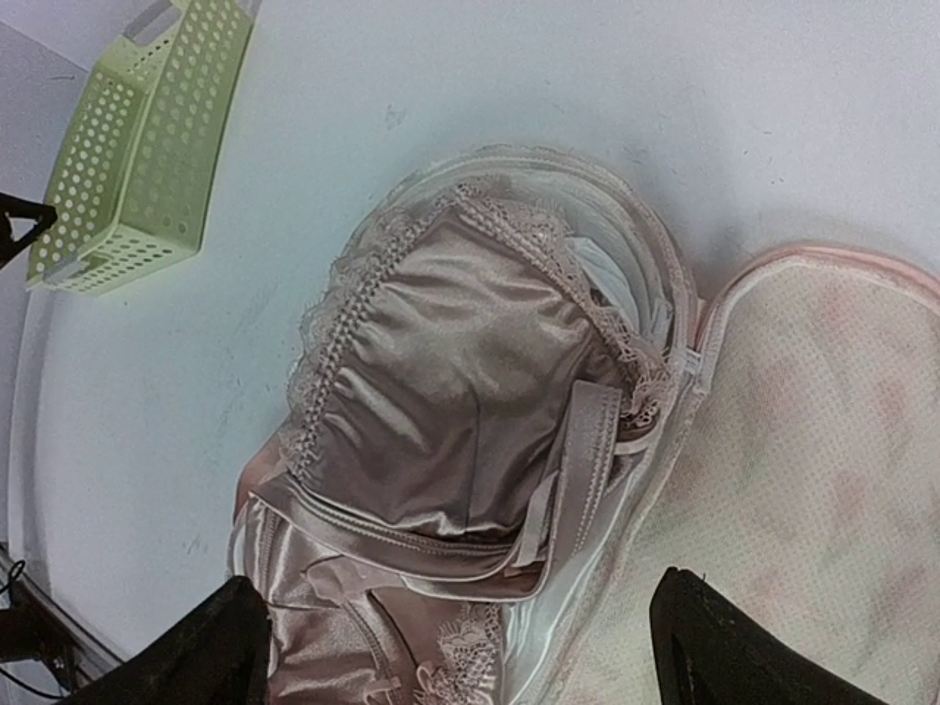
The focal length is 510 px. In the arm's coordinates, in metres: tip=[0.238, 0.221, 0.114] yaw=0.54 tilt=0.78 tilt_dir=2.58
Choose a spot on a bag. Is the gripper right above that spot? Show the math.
Bag: pixel (467, 513)
Going straight down, the gripper lands at: (553, 547)
Offset right in the picture ≈ -0.032 m
Offset up in the picture ≈ 0.011 m
Picture right, in the arm's axes = (cos(yaw), sin(yaw)) = (cos(0.54), sin(0.54)) = (0.858, 0.514)
Picture up, in the arm's axes = (-sin(yaw), cos(yaw)) = (-0.514, 0.858)
Move = offset right · picture right + offset up · picture up = -0.032 · (0.858, 0.514) + 0.011 · (-0.514, 0.858) = (-0.033, -0.007) m
Target = tip + move = (0.238, 0.221) + (-0.033, -0.007) = (0.205, 0.214) m
Distance to move = √((-0.033)² + (-0.007)²) = 0.034 m
Lined up (within 0.02 m)? 0.034 ≥ 0.02, so no
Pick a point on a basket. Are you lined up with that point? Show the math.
Basket: pixel (135, 165)
Going straight down, the gripper lands at: (553, 547)
Offset right in the picture ≈ -0.278 m
Offset up in the picture ≈ 0.232 m
Picture right, in the arm's axes = (cos(yaw), sin(yaw)) = (cos(0.54), sin(0.54)) = (0.858, 0.514)
Picture up, in the arm's axes = (-sin(yaw), cos(yaw)) = (-0.514, 0.858)
Move = offset right · picture right + offset up · picture up = -0.278 · (0.858, 0.514) + 0.232 · (-0.514, 0.858) = (-0.358, 0.056) m
Target = tip + move = (0.238, 0.221) + (-0.358, 0.056) = (-0.120, 0.277) m
Distance to move = √((-0.358)² + 0.056²) = 0.362 m
Lined up (within 0.02 m)? 0.362 ≥ 0.02, so no
